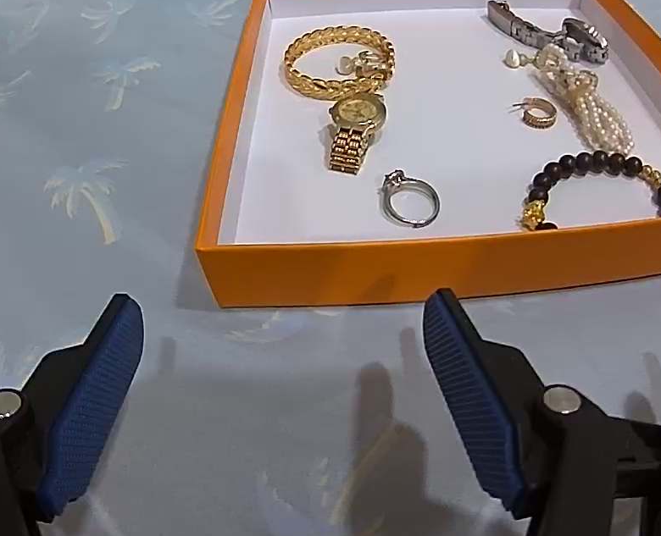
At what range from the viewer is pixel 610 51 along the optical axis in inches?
9.68

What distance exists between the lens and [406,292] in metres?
0.159

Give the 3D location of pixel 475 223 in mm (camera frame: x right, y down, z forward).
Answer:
(53, -15, 183)

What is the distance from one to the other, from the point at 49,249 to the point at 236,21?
185mm

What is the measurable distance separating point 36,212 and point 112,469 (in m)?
0.123

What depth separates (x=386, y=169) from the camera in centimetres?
20.3

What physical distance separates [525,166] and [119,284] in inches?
6.41

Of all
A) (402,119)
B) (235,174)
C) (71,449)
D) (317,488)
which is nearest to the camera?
(71,449)

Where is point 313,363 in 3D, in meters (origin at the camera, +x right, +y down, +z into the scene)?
(-0.005, 0.029, 0.154)

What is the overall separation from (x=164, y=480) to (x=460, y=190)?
144mm

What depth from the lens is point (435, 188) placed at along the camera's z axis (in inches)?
7.69

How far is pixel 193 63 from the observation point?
0.260 metres

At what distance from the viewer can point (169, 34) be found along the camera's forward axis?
27.9cm

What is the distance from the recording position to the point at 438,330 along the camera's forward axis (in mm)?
113

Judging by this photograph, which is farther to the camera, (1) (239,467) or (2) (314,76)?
(2) (314,76)

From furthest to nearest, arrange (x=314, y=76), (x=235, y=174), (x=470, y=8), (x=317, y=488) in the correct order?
(x=470, y=8) → (x=314, y=76) → (x=235, y=174) → (x=317, y=488)

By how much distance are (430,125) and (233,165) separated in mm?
89

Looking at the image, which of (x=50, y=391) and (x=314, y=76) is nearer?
(x=50, y=391)

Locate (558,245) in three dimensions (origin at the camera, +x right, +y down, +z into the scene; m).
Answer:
(0.067, -0.004, 0.143)

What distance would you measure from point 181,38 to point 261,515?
0.260m

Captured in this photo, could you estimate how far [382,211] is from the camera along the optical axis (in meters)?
0.190

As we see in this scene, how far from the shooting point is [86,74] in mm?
265
